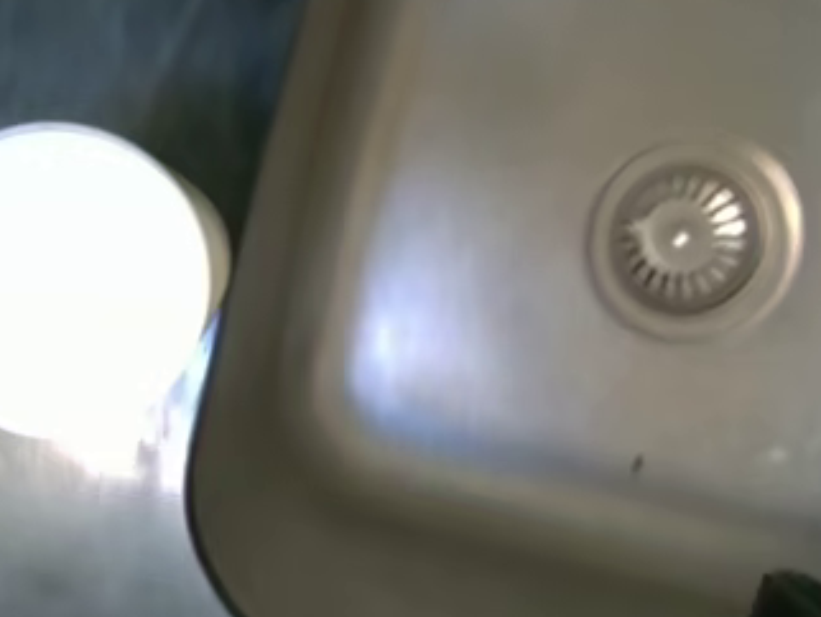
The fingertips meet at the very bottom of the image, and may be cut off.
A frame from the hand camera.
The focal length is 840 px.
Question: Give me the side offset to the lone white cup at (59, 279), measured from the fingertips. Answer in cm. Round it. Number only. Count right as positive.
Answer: -7

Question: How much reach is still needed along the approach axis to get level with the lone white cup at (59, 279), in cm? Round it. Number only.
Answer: 11

